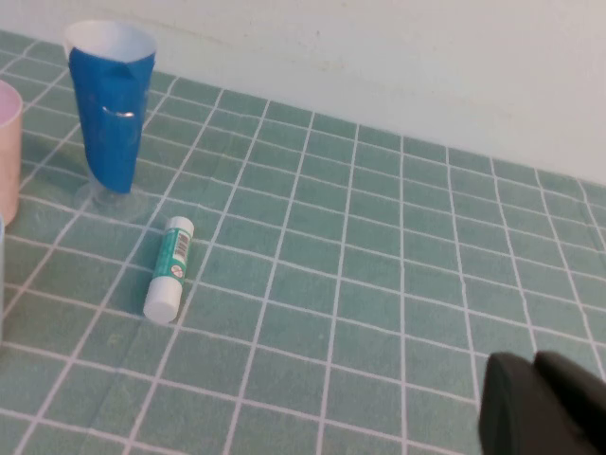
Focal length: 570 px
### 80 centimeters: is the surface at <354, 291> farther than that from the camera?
nope

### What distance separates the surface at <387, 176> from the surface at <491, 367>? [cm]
45.2 centimeters

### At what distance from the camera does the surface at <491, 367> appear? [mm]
109 millimeters

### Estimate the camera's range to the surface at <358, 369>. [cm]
36.4 centimeters

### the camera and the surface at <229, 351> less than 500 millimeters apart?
yep

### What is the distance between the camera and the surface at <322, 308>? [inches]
15.6 inches

